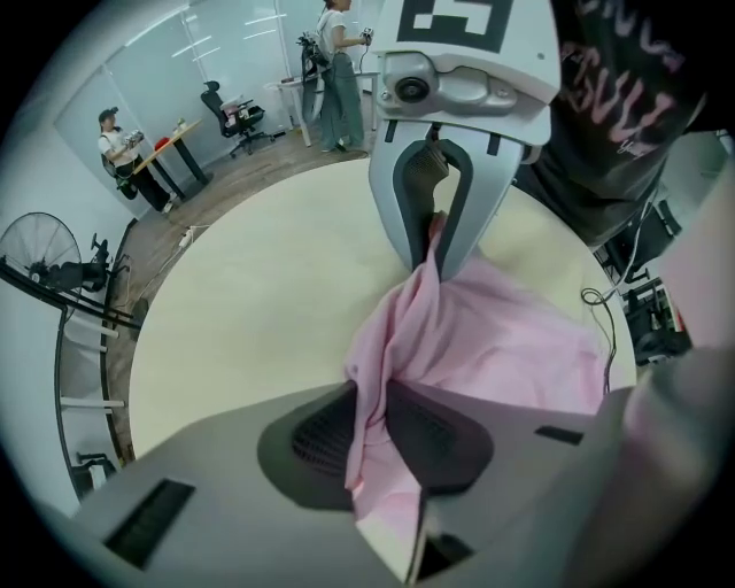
Of the spot at [223, 346] and the spot at [247, 231], the more distant from the viewpoint is the spot at [247, 231].
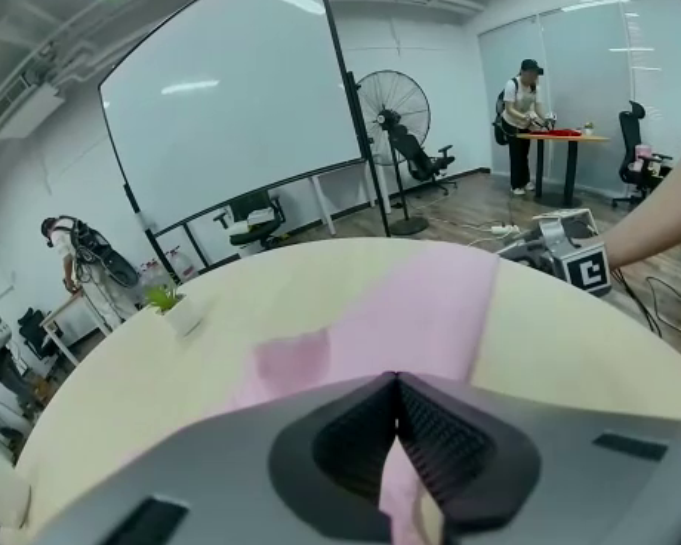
Of the spot at [459, 319] and the spot at [332, 208], the more distant from the viewpoint is the spot at [332, 208].
